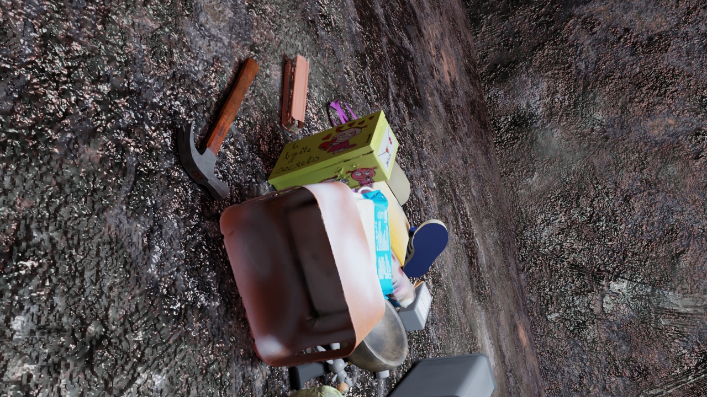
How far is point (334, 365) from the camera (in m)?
0.888
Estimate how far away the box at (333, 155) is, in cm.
93.1
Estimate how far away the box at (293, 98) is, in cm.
104.7
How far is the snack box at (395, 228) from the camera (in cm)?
122.6
